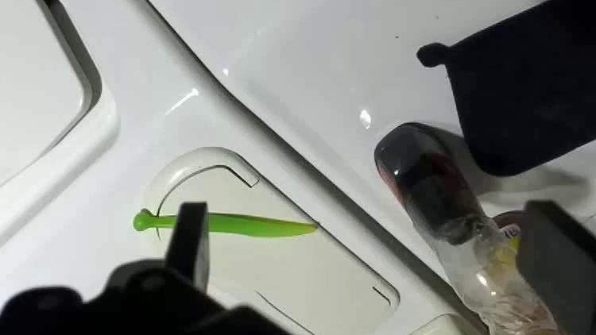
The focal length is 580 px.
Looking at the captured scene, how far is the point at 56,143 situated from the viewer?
1.656 feet

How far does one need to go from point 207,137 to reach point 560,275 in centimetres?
39.9

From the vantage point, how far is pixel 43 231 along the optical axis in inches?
21.39

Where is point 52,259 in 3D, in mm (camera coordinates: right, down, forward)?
(-242, 90, 560)

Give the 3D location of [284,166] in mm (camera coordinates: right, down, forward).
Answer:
(-14, -1, 546)

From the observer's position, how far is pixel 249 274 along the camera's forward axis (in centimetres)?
60.2

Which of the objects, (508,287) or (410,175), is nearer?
(508,287)

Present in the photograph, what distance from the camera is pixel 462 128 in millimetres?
560

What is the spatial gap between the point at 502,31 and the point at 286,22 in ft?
0.607

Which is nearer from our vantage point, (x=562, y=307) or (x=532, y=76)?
(x=562, y=307)

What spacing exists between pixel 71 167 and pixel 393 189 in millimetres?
289

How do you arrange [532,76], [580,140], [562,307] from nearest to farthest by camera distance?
[562,307]
[532,76]
[580,140]

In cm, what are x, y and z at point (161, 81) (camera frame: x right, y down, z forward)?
(-11.7, -7.4, 49.0)

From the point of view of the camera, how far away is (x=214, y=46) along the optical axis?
0.489 meters

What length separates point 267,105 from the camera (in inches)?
20.30

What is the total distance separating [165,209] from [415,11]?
0.918ft

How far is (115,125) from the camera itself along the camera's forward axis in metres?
0.502

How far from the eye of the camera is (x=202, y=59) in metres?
0.492

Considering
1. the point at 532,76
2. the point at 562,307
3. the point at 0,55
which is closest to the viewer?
the point at 562,307

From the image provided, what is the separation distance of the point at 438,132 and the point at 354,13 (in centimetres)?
14.9

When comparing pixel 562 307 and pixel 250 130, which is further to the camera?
pixel 250 130

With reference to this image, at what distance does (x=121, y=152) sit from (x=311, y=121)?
0.173 m

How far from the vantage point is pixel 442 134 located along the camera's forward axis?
22.08 inches
